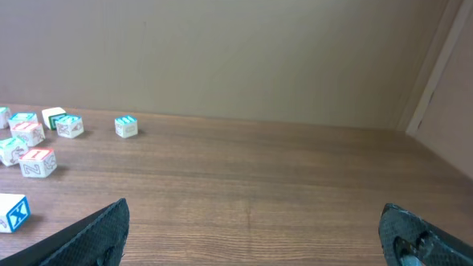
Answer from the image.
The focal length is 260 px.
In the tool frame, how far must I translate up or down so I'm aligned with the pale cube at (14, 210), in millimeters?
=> 134 millimetres down
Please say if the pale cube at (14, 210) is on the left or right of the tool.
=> left
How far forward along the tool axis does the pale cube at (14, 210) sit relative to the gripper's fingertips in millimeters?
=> 141 millimetres
